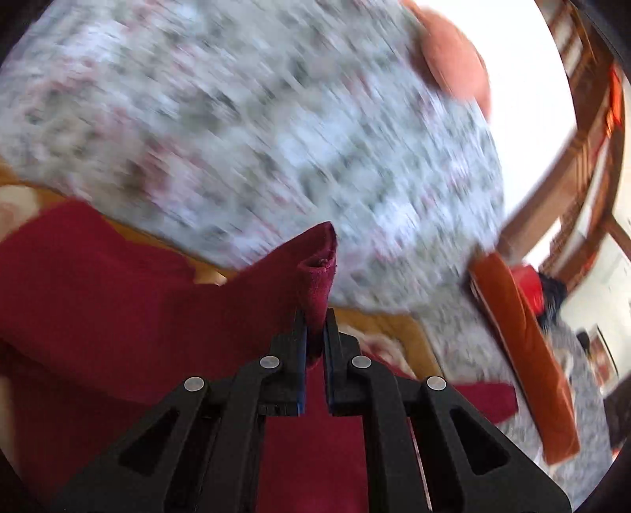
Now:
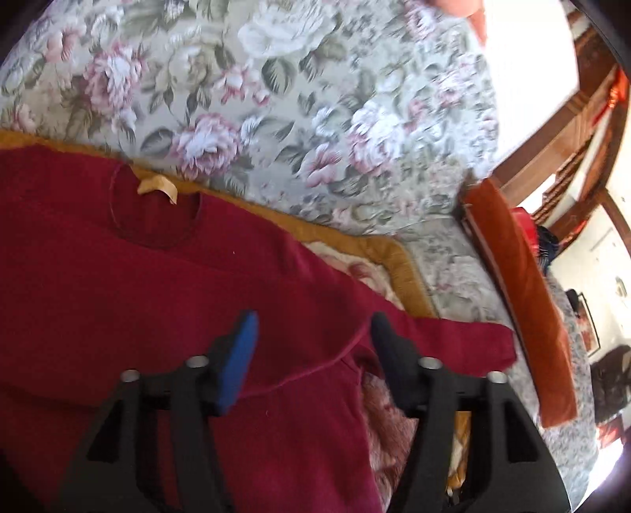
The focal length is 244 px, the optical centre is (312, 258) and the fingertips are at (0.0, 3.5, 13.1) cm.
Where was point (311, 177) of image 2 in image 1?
[340, 270]
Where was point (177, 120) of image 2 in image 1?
[229, 222]
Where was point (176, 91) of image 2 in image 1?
[228, 196]
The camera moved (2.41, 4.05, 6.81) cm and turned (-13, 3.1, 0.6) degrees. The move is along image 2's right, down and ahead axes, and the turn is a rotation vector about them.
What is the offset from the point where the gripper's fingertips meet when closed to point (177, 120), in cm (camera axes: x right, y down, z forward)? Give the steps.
In image 1: (229, 222)
Lens distortion: too large to triangulate
Depth ≈ 20.5 cm
Right of the camera ≈ -14.8 cm
Down from the camera ≈ -15.1 cm
From the fingertips = (right, down, depth) − fingertips = (-14.8, -15.1, 20.5) − (0.0, 3.5, 13.1) = (-14.8, -18.6, 7.4) cm
Is that point where the fingertips would close? no
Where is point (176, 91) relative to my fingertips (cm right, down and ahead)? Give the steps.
In image 1: (228, 196)
Lens distortion: too large to triangulate
Depth ≈ 18.4 cm
Right of the camera ≈ -14.6 cm
Down from the camera ≈ -17.8 cm
From the fingertips = (right, down, depth) − fingertips = (-14.6, -17.8, 18.4) − (0.0, 3.5, 13.1) = (-14.6, -21.3, 5.3) cm
Is that point where the fingertips would close? no
